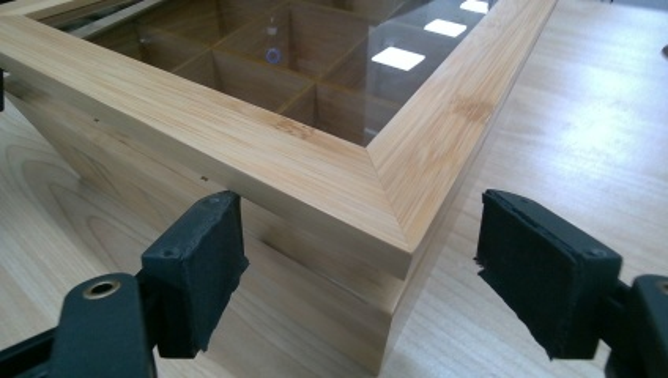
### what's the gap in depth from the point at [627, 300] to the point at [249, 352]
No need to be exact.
10 cm

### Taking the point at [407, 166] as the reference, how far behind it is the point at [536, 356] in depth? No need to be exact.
7 cm

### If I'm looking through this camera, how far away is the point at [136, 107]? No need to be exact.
10 cm

